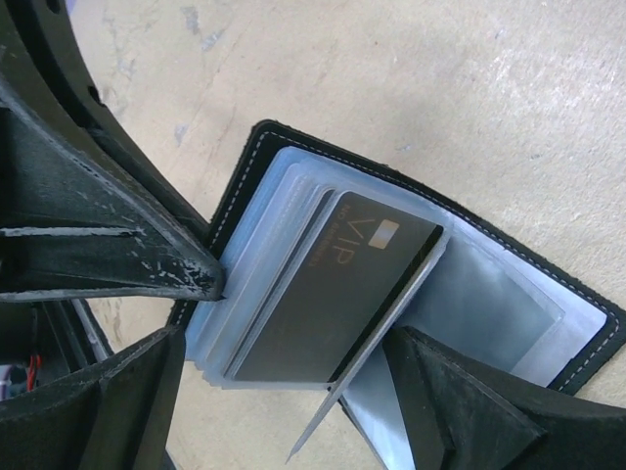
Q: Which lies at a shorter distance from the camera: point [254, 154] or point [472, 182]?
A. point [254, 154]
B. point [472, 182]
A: A
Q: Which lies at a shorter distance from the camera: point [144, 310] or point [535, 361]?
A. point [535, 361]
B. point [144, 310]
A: A
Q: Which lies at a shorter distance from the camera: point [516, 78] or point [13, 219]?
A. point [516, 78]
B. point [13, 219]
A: B
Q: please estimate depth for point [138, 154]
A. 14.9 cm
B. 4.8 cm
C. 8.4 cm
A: A
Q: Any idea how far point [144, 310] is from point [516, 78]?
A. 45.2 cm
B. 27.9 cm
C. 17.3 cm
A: B
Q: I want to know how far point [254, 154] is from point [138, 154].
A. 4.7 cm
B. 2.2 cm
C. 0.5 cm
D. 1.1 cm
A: A
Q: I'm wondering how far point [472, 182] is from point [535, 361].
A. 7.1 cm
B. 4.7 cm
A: A
